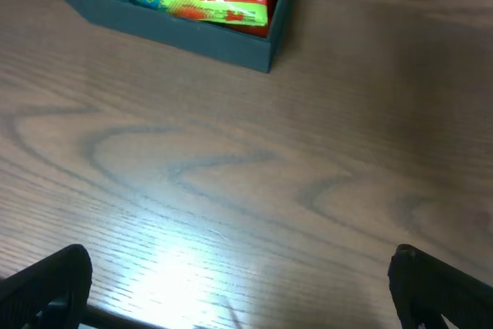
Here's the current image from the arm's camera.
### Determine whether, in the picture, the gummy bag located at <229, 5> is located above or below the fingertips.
above

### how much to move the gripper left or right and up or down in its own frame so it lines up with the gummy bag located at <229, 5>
0.3 in left and 3.1 in up

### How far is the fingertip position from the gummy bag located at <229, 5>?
8.1 in

